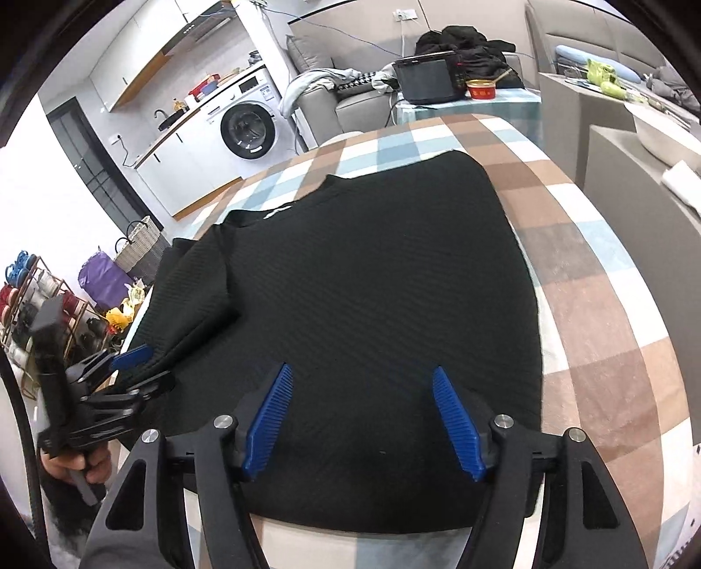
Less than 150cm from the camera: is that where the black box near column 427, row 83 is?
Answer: Yes.
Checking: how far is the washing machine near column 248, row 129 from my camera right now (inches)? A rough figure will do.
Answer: 71in.
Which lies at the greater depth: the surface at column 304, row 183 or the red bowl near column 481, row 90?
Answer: The red bowl near column 481, row 90.
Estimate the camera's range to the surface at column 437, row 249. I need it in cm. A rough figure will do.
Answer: 21cm.
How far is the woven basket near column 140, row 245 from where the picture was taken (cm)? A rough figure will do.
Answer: 124cm.
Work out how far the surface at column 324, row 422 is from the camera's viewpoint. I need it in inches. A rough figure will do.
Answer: 6in.
